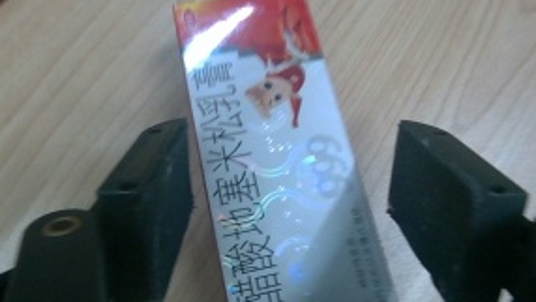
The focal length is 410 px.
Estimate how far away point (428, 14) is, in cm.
14.9
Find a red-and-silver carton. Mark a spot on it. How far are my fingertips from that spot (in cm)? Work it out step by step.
Where the fingertips would meet: at (289, 166), depth: about 11.4 cm
Red-and-silver carton: at (280, 196), depth: about 10.2 cm
Ahead = object depth - fingertip depth = 10.2 - 11.4 = -1.2 cm
Right of the fingertips: about -0.3 cm
Down from the fingertips: about 0.7 cm
Straight-line distance = sqrt(ahead^2 + right^2 + down^2) = sqrt((-1.2)^2 + (-0.3)^2 + 0.7^2) = 1.4 cm
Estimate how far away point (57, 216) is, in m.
0.069
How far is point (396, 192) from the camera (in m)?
0.098
